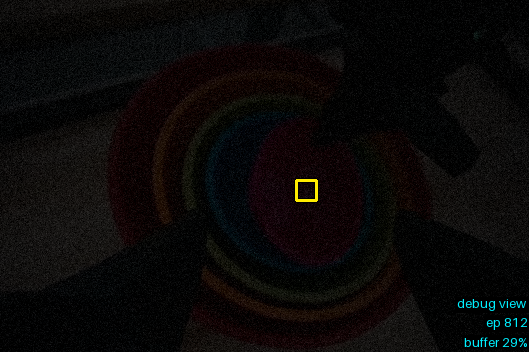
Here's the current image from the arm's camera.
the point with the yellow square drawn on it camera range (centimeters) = 32.3
